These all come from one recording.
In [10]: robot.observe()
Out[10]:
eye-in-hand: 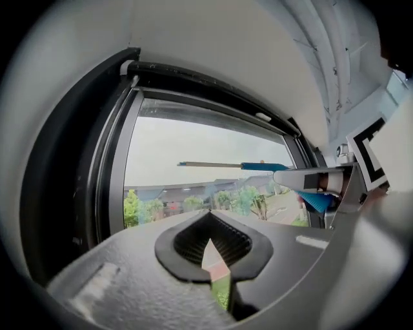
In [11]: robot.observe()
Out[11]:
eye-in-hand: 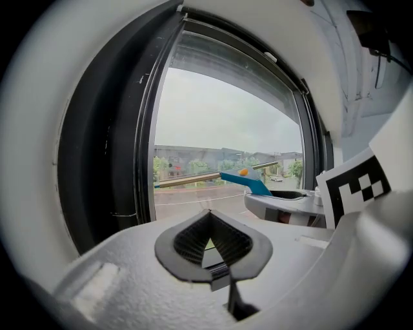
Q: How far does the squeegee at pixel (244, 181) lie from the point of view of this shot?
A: 6.2 inches
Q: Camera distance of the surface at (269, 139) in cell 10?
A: 17.5 inches
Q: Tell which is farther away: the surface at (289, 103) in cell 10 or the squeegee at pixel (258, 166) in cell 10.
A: the surface at (289, 103) in cell 10
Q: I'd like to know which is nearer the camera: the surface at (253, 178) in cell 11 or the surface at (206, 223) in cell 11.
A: the surface at (206, 223) in cell 11
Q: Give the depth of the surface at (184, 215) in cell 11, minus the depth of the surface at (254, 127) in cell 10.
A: -12.4 inches
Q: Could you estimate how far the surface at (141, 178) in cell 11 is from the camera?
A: 4.2 inches
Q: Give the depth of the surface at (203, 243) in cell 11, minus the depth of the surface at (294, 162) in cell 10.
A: -15.5 inches
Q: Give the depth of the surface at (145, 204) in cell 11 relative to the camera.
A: 4.3 inches
